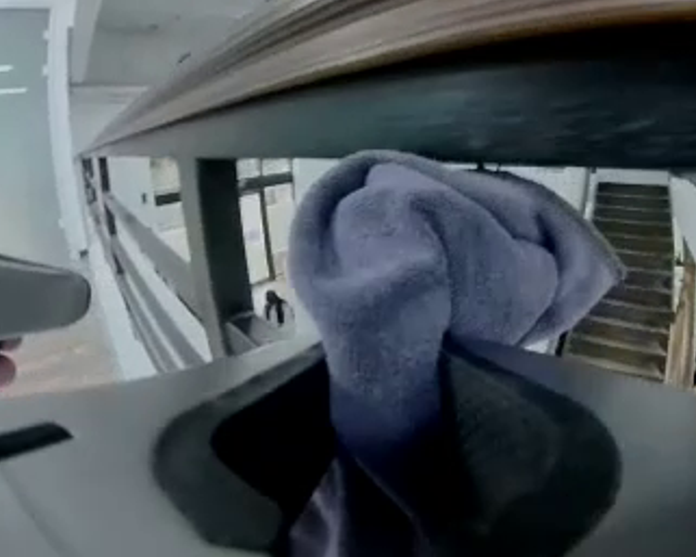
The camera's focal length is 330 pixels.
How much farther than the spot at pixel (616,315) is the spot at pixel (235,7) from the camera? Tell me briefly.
Around 0.67 m deeper.

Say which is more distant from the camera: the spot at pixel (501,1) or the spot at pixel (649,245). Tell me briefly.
Farther: the spot at pixel (649,245)

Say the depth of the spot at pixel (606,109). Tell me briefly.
Around 0.16 m.

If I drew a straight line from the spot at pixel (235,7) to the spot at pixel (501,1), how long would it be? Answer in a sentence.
They're about 6.50 m apart.

